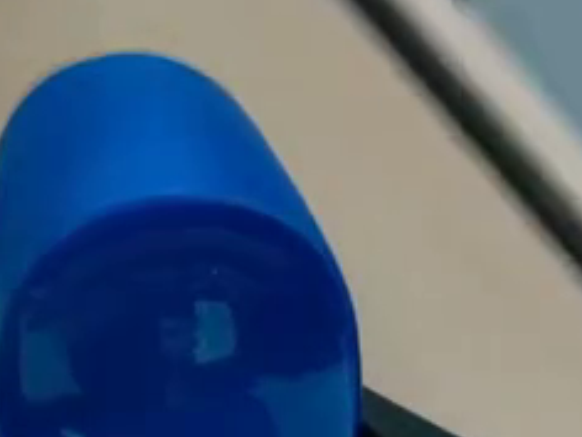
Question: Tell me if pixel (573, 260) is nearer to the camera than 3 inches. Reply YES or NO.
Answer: NO.

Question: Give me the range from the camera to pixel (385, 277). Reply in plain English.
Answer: It's about 7.7 inches away.

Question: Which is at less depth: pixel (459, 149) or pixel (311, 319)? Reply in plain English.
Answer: Pixel (311, 319) is nearer the lens.

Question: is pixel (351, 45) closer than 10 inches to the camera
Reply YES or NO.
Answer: YES.

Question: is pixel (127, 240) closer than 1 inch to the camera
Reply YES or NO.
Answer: NO.

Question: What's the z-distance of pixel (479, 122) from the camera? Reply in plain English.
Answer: 8.3 inches from the camera.

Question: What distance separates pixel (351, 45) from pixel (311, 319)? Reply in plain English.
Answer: 5.2 inches or so.

